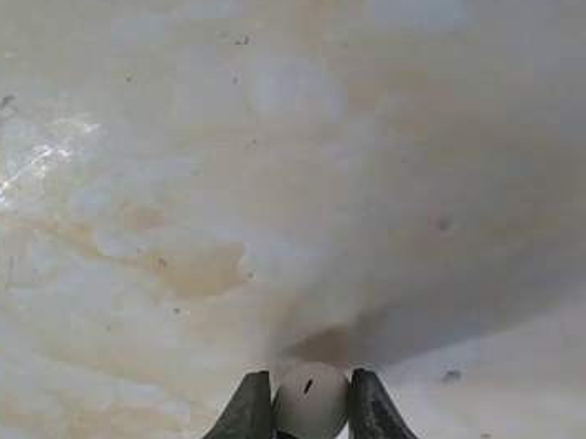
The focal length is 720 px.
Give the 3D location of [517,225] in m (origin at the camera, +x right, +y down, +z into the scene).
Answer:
(0.037, 0.001, 0.116)

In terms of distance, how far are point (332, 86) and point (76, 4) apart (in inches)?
1.42

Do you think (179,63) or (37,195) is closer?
(179,63)

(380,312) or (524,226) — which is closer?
(524,226)

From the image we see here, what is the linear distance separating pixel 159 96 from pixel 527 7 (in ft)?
0.174

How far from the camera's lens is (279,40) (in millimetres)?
100

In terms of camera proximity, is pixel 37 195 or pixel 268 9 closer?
pixel 268 9

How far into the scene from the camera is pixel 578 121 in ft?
0.332

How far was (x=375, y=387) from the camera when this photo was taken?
0.127 metres

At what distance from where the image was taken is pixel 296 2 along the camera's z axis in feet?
0.314

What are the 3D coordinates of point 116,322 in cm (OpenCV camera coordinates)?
(-3.7, 2.2, 15.0)

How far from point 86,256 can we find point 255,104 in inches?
1.97

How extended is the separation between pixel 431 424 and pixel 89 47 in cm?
11.0

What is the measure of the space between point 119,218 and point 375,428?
0.189ft

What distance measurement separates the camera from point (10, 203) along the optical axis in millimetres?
129

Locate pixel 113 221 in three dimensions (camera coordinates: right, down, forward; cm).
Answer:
(-3.2, 0.1, 12.9)

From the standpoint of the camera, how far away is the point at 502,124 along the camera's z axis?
4.07 inches

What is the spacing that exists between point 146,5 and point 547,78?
0.180 ft

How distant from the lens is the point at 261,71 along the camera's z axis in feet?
0.339

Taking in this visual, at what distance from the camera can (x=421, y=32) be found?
0.096m

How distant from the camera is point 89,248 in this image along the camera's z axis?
0.135 m
